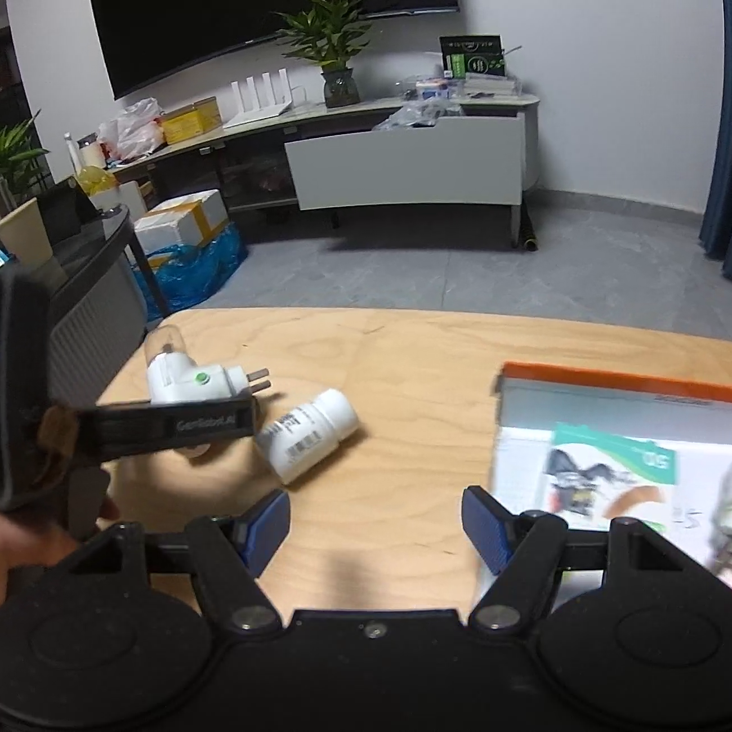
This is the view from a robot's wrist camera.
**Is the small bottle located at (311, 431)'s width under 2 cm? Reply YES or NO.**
NO.

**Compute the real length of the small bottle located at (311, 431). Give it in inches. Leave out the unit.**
2

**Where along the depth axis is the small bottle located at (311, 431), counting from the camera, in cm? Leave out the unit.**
23

